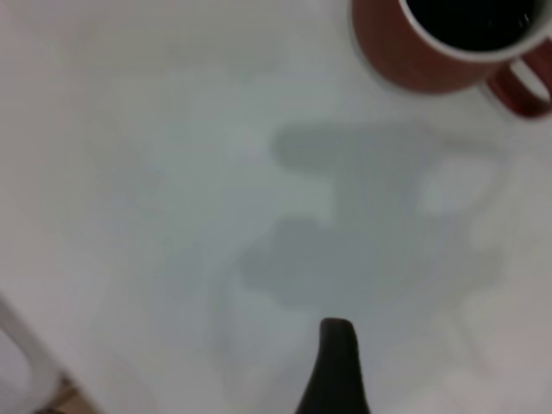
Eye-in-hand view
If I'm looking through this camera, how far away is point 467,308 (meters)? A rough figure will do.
0.33 m
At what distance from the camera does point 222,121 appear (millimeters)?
318 mm
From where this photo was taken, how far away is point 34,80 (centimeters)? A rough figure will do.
31 cm
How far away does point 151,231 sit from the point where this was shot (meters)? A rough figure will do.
0.32 m
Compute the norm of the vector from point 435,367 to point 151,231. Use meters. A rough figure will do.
0.20 m
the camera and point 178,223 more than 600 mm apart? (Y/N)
N
